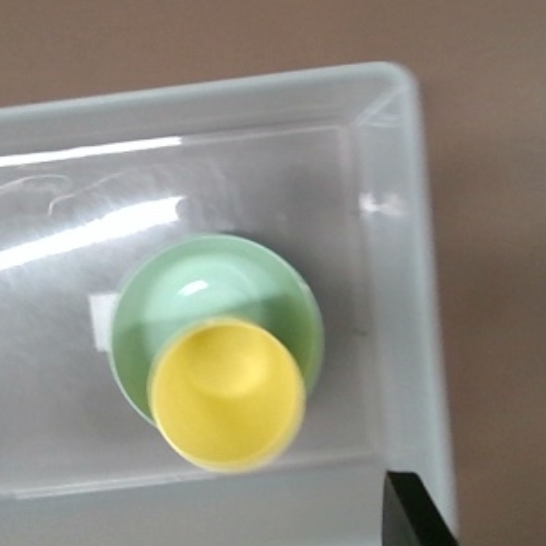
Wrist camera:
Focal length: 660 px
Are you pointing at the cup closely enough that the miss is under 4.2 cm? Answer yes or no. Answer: yes
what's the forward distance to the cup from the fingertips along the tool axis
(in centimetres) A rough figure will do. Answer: about 19 cm
